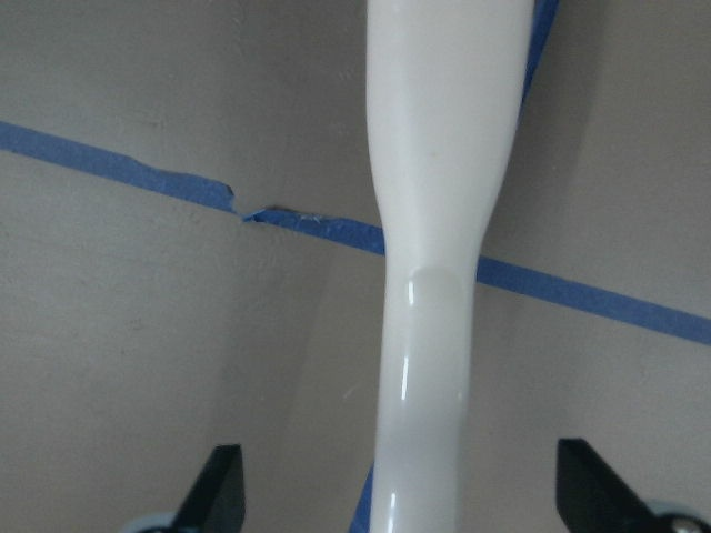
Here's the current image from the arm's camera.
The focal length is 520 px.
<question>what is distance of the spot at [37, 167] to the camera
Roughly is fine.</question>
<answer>The depth is 18 centimeters.</answer>
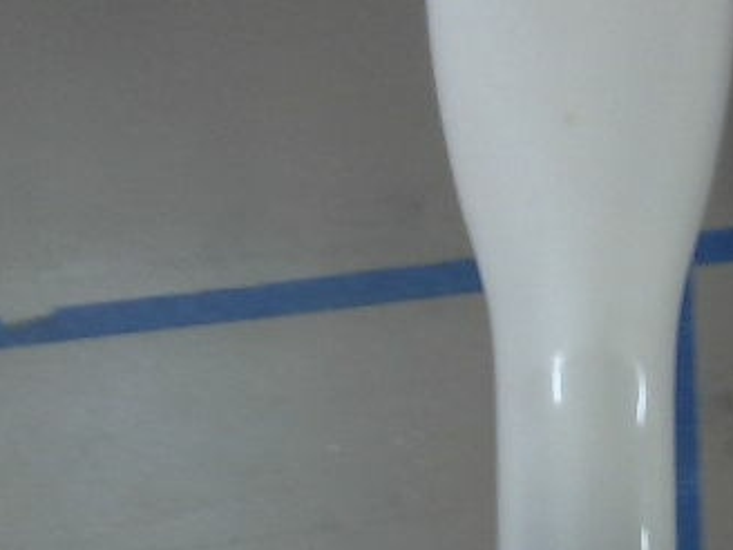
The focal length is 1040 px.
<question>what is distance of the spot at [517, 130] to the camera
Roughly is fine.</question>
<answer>The depth is 12 centimeters.</answer>
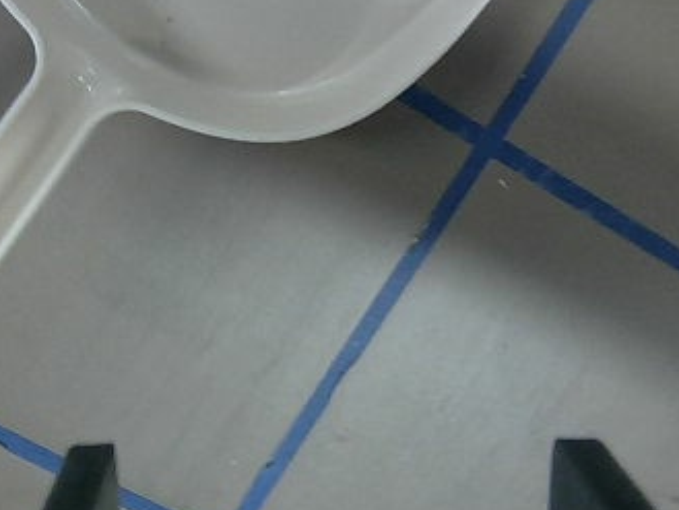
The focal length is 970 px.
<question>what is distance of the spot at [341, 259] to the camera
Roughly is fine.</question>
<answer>The depth is 46 centimeters.</answer>
